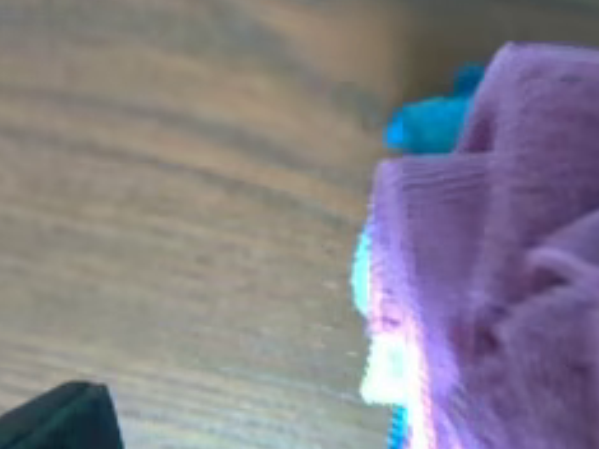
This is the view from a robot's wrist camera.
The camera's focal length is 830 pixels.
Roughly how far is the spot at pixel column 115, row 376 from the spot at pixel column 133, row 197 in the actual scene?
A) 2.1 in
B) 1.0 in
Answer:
A) 2.1 in
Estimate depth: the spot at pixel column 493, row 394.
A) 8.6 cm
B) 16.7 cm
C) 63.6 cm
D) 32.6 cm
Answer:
B) 16.7 cm
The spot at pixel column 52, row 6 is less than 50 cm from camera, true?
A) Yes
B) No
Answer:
A) Yes
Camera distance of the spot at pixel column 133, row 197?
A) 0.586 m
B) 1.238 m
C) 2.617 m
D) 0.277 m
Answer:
D) 0.277 m
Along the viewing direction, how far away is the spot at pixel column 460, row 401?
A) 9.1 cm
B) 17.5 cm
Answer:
B) 17.5 cm
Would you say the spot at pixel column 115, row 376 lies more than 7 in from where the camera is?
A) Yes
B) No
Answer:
A) Yes
